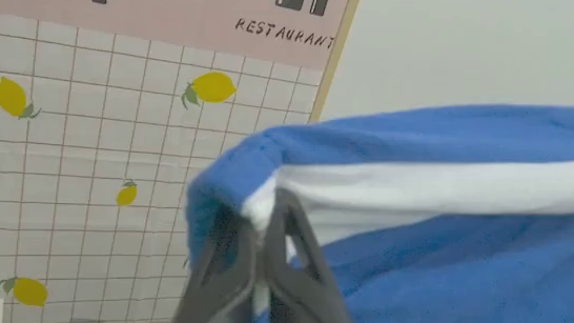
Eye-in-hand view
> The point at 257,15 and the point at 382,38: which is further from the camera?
The point at 382,38
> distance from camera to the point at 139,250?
Around 86.3 cm
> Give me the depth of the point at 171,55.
Around 72.9 cm
